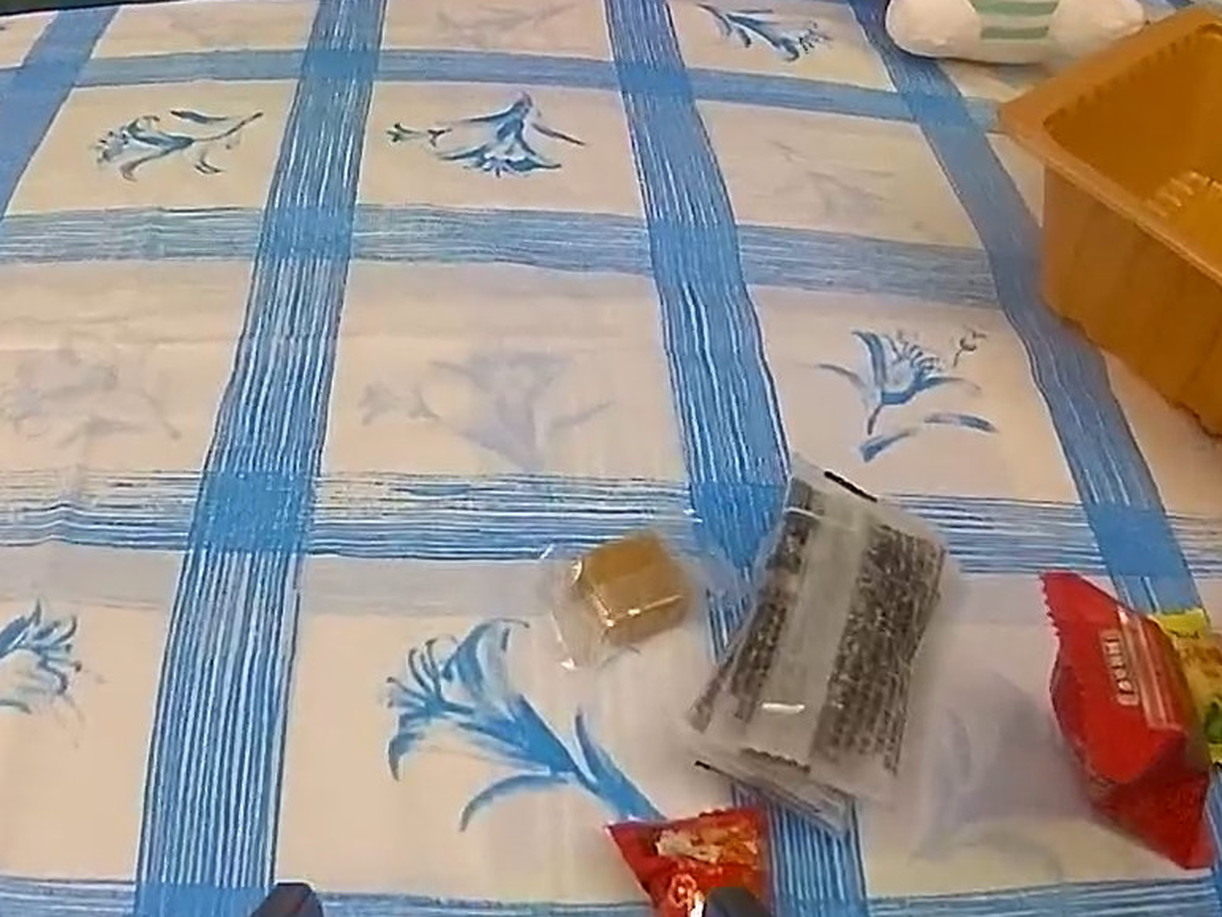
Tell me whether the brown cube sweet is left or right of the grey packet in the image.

Left.

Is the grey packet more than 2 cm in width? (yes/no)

Yes.

